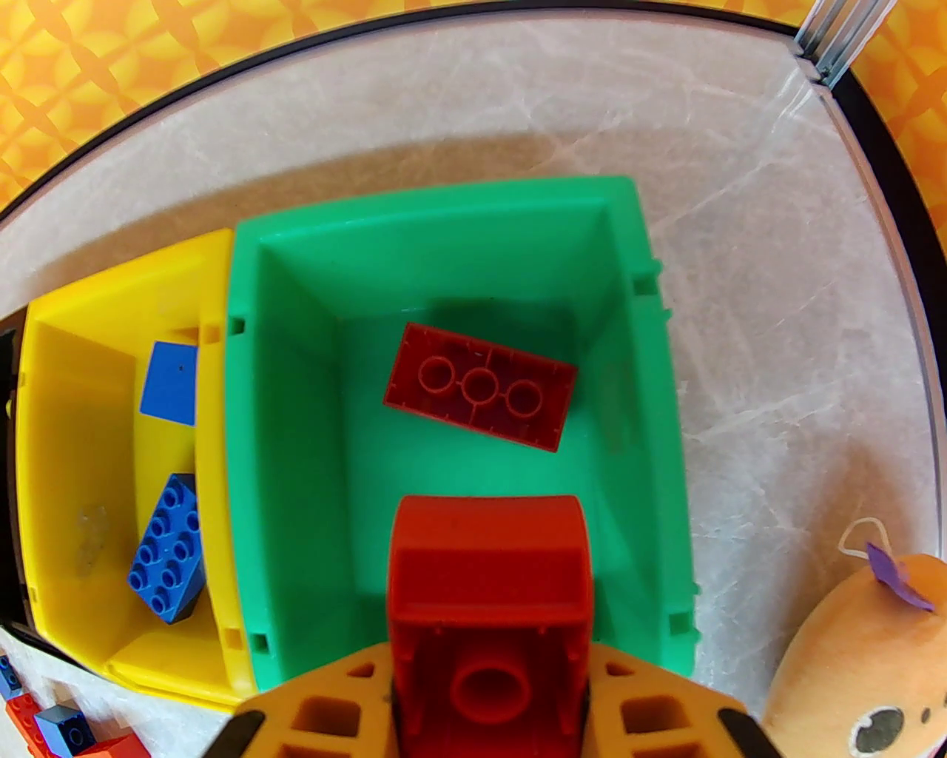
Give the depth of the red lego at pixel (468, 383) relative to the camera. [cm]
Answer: 17.7 centimeters.
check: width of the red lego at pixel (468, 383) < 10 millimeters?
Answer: no
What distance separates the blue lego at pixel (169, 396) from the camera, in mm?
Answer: Depth: 173 millimeters.
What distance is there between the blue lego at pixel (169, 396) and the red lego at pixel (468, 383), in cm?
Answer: Roughly 12.3 centimeters in a straight line.
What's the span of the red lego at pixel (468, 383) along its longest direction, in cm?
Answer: Maybe 6.3 centimeters.
